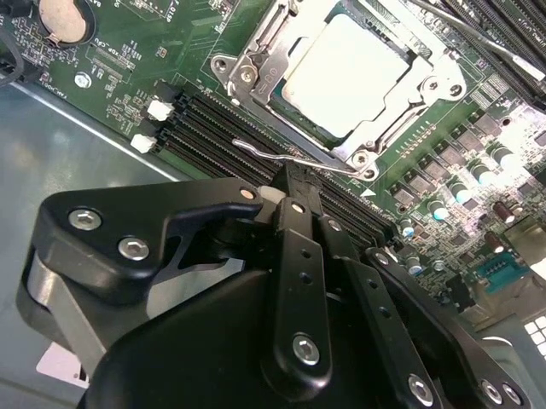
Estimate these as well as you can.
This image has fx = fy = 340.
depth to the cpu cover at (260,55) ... 14.9 centimeters.
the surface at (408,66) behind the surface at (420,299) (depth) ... 4.2 centimeters.
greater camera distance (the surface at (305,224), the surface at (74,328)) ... The surface at (305,224).
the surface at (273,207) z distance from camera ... 12.3 centimeters.
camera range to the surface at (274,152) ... 17.8 centimeters.
